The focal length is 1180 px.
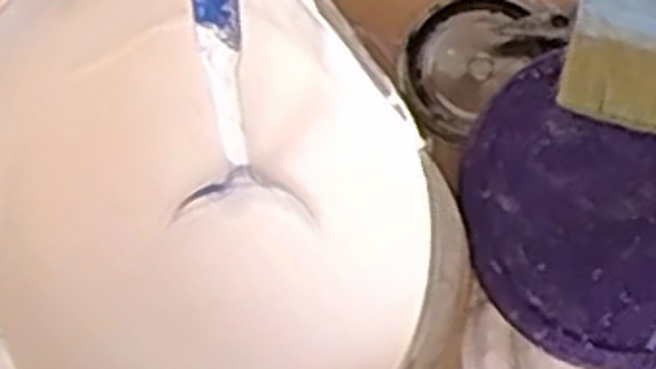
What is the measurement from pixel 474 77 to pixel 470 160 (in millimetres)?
69

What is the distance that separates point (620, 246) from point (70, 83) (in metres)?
0.31

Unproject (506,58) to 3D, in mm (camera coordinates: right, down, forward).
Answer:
(106, -74, 687)

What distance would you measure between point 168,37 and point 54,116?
0.07 meters

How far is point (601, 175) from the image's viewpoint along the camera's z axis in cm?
64.4

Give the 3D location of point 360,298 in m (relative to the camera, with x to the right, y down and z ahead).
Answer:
(0.017, 0.057, 0.597)

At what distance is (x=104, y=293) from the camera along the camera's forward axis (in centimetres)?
61.7

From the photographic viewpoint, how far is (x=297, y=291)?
61.1cm

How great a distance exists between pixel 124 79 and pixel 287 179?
0.11 m

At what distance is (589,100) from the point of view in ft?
2.02

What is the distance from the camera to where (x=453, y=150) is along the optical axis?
26.77 inches

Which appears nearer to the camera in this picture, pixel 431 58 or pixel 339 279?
pixel 339 279

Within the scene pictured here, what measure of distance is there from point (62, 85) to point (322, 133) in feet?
0.47

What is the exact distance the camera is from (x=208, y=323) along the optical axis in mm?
619

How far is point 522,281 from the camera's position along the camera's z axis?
632 millimetres

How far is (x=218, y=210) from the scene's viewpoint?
621 mm

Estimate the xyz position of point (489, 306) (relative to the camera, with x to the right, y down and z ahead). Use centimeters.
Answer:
(8.7, 6.6, 63.5)

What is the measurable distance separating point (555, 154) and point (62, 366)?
279 mm

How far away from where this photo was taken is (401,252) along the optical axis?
585 mm
